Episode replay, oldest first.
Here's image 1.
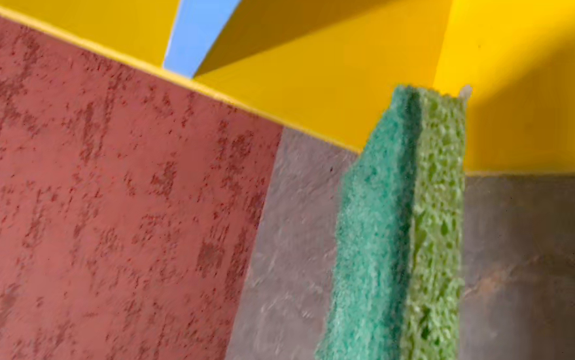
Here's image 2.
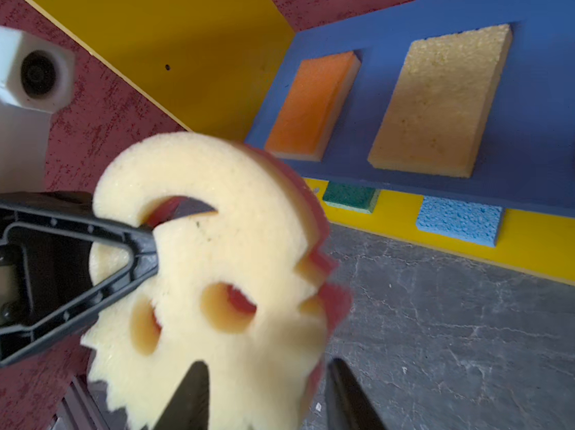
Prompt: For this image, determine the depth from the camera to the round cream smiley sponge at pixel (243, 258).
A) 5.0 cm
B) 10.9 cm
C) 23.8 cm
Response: B

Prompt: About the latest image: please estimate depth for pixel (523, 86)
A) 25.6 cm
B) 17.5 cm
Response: A

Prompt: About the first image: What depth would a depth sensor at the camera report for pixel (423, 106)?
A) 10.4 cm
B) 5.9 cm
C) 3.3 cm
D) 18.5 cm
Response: A

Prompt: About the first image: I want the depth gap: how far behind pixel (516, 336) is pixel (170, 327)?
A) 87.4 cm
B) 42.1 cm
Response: B

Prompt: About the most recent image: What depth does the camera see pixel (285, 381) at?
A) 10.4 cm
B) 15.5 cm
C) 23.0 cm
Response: A

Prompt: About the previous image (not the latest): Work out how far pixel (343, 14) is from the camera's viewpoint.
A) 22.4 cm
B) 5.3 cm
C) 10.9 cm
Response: A

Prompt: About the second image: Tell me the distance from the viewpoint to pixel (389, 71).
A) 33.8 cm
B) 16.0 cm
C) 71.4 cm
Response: A

